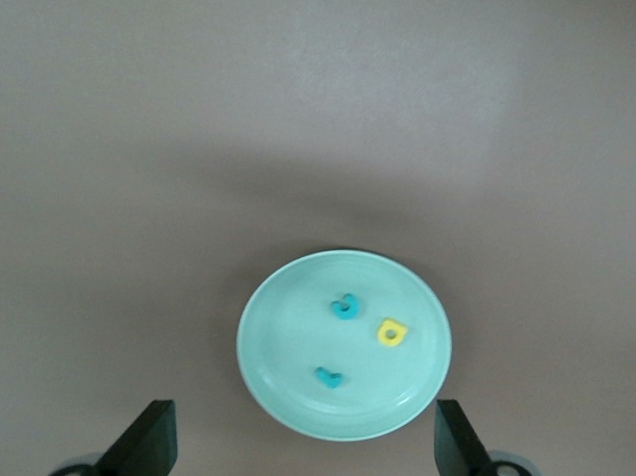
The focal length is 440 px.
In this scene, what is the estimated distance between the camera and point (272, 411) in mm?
426

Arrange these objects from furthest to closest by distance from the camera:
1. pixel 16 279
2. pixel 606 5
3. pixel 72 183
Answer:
pixel 16 279 > pixel 72 183 > pixel 606 5

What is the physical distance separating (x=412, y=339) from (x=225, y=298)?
18.4cm

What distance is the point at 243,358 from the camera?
41.6 cm

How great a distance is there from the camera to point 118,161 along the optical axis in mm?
401

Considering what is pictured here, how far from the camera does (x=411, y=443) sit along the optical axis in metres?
0.46

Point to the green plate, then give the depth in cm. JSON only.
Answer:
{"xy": [286, 330], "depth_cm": 42.7}

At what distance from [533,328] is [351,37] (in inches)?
12.43

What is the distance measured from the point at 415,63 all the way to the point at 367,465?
40.3 centimetres

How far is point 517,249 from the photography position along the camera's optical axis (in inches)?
15.73

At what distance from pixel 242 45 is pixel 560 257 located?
33.9cm

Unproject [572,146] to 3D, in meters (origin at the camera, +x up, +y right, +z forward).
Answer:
(0.079, 0.221, 0.374)

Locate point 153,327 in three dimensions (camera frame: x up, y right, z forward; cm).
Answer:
(-8.8, -16.2, 44.1)

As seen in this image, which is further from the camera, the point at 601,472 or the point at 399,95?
the point at 601,472

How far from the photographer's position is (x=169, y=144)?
0.39 m

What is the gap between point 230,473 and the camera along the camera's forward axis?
0.48m

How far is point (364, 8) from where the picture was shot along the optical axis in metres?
0.36

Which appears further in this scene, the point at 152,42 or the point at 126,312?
the point at 126,312
